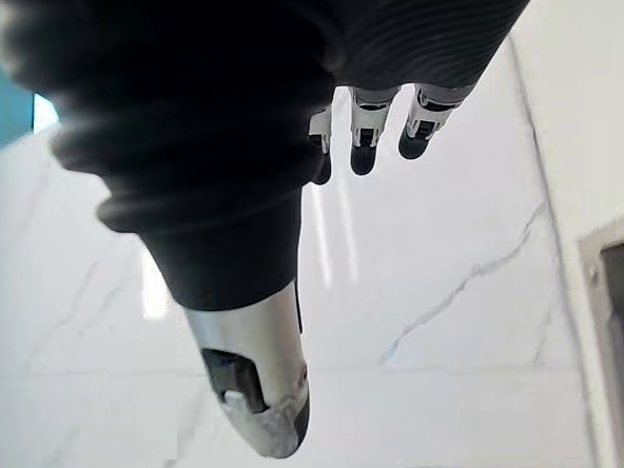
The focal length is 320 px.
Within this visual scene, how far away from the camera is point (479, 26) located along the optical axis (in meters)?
0.071

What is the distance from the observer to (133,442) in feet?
1.701

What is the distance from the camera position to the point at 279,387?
6.7 cm

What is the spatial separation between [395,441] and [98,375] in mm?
530

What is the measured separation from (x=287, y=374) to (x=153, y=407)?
0.584 meters

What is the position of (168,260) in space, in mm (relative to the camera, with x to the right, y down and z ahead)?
(-29, 5, 63)

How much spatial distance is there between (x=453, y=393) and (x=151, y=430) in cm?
48.0

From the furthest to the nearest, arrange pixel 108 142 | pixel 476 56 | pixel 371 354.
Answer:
pixel 371 354 → pixel 476 56 → pixel 108 142

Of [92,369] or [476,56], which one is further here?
[92,369]

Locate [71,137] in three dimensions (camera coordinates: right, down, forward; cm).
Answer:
(-3.9, -1.5, 5.1)

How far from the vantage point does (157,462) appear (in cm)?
49.5

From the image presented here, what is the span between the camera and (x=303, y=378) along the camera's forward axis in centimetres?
7.4

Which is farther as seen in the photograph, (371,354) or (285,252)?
(371,354)

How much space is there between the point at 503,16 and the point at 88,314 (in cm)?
74.1

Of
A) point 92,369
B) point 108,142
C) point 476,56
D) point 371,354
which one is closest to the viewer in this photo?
point 108,142

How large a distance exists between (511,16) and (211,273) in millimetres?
82

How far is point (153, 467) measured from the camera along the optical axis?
0.495 meters

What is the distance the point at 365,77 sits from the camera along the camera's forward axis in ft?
0.274

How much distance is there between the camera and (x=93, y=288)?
61.0 cm

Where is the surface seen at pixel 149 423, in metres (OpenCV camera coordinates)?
(-0.276, 0.320, 0.516)

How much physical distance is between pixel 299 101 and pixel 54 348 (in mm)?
803

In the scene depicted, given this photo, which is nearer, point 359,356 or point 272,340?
point 272,340

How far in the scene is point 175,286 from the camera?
2.56 inches
